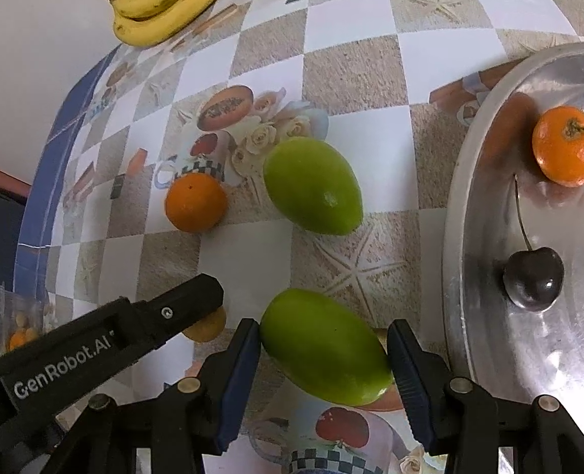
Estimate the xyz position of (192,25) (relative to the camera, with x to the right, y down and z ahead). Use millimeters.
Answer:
(-127, -258, 302)

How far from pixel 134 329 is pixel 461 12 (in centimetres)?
25.0

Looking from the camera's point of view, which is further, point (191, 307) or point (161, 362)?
point (161, 362)

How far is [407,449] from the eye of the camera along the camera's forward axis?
0.11 m

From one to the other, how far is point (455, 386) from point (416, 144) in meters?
0.12

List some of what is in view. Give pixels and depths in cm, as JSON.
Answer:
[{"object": "tabletop", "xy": [354, 71], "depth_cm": 17.3}, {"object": "tray", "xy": [469, 213], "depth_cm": 10.0}]

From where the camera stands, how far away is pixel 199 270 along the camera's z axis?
0.19 metres

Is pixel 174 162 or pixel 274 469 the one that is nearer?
pixel 274 469

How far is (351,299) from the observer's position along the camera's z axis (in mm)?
145

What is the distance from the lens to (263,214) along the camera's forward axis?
0.18 metres

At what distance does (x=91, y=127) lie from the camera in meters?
0.36

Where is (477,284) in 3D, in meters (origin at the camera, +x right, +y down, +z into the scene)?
(0.069, 0.018, 0.101)

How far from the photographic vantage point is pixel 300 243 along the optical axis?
0.16 meters

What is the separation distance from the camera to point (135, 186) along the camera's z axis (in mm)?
252

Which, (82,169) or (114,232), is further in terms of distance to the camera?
(82,169)

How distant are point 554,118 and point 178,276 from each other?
0.758 feet

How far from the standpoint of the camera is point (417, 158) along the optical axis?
144mm

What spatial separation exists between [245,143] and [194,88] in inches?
4.06
